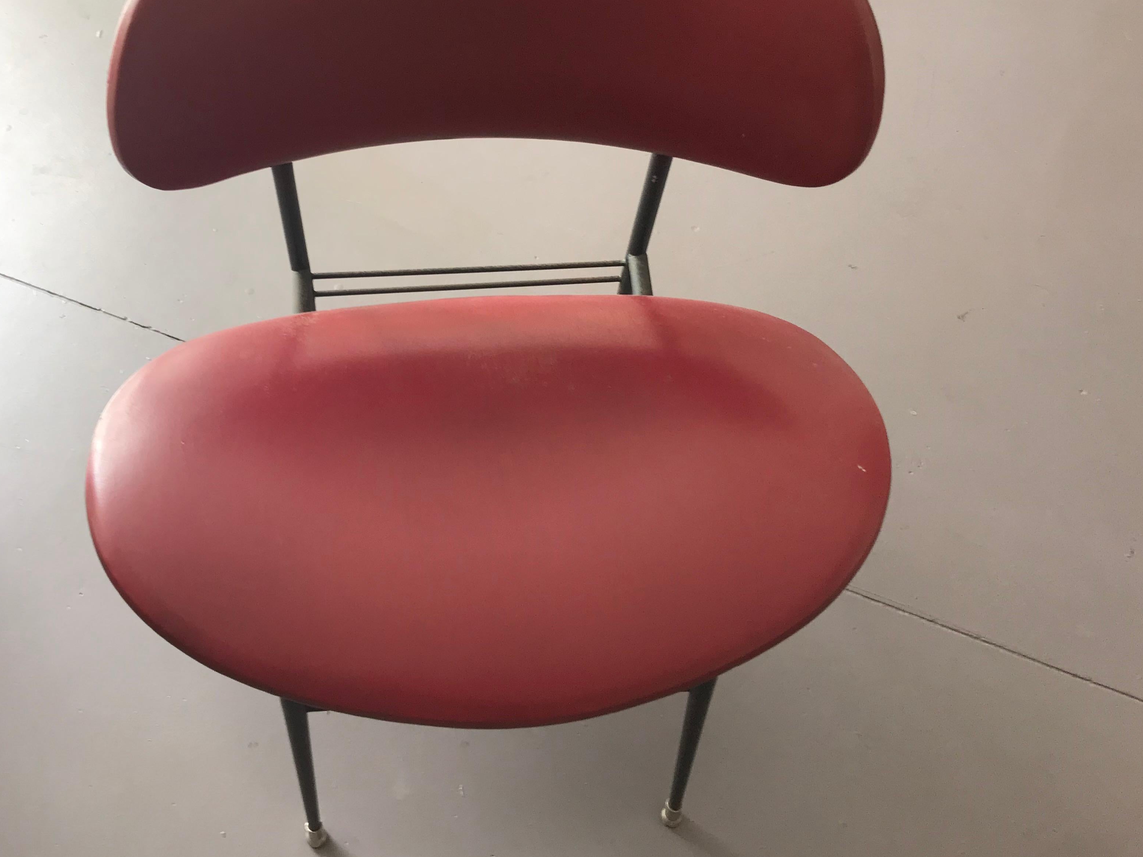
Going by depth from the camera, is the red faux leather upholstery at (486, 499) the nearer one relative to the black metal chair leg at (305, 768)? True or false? true
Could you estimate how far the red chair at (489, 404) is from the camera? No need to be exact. 75 centimetres
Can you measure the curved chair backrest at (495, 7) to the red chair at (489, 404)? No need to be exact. 26 centimetres
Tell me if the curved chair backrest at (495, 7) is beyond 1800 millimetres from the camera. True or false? false
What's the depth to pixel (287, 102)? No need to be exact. 75 centimetres
